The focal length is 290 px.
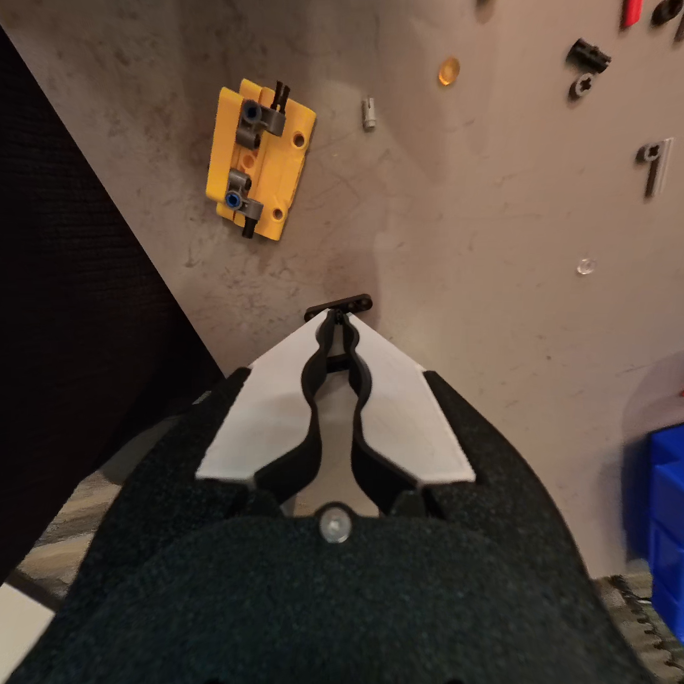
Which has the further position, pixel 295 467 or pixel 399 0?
pixel 399 0

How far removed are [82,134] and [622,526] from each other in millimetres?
468

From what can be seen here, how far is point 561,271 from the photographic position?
0.158 metres

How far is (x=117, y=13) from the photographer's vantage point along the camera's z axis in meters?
0.113

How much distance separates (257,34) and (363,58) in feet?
0.144

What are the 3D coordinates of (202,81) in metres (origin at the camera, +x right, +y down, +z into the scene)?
(-0.060, -0.111, 0.123)

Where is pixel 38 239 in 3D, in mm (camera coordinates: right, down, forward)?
(-144, -49, 136)

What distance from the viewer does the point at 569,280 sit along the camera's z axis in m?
0.160

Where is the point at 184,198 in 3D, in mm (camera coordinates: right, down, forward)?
(-78, -71, 143)

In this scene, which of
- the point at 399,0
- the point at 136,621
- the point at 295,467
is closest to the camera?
the point at 136,621

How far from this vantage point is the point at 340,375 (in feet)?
0.618

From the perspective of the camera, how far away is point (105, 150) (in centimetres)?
13.3

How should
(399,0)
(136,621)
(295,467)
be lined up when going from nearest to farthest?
(136,621) < (295,467) < (399,0)

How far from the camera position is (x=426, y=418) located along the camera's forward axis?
78 millimetres

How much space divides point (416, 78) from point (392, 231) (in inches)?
2.42

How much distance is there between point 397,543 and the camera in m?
0.049

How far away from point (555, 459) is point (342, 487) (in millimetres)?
167

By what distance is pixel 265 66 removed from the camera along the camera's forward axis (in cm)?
12.0

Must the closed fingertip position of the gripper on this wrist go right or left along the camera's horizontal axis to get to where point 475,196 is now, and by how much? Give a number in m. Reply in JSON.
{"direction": "right", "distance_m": 0.066}

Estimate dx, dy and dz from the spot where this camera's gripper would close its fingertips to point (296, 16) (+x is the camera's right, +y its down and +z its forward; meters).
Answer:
(-0.018, -0.114, -0.039)

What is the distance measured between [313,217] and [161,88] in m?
0.082

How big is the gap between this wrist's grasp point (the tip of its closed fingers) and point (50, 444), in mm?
174

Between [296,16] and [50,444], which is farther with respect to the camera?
[50,444]

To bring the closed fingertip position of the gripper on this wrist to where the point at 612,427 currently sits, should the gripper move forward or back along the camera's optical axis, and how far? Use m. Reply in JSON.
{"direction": "forward", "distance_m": 0.053}

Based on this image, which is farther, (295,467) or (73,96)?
(73,96)

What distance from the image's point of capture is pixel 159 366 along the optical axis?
0.648 feet

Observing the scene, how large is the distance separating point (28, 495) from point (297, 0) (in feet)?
0.877
